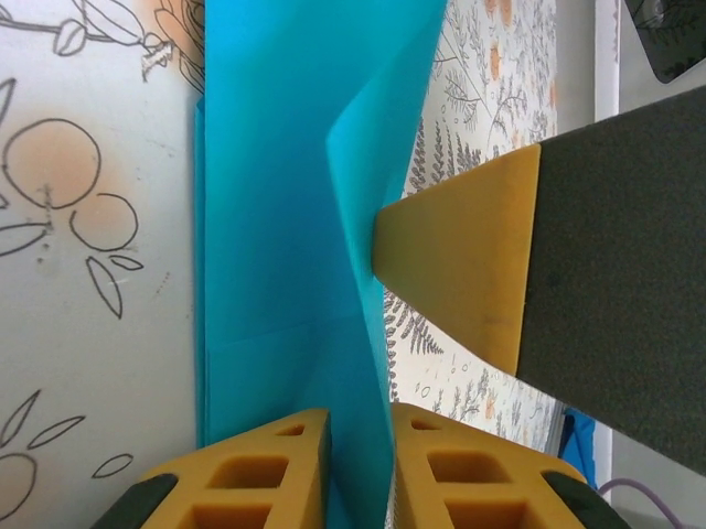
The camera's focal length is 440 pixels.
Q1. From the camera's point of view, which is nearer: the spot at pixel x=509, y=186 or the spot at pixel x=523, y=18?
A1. spot at pixel x=509, y=186

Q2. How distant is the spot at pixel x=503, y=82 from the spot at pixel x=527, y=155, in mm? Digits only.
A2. 242

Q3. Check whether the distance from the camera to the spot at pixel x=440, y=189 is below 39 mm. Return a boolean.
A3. False

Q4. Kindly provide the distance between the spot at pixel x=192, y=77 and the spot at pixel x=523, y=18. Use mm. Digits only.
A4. 331

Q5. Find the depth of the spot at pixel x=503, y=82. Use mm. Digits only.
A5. 273

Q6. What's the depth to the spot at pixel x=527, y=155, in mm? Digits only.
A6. 64

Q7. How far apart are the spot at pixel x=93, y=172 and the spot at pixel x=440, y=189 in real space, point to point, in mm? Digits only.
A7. 55

